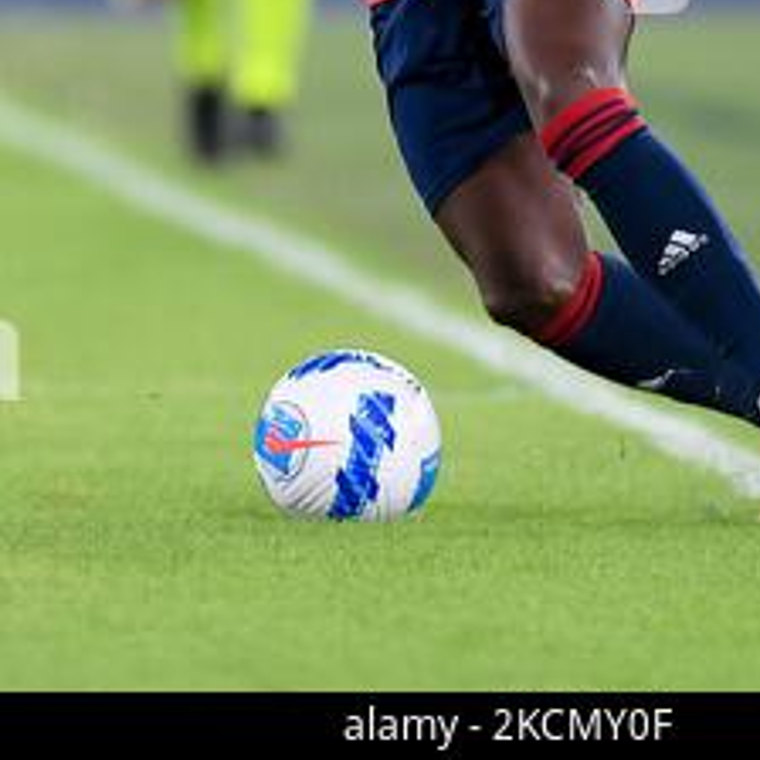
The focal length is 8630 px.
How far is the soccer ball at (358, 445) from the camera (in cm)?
1267.2
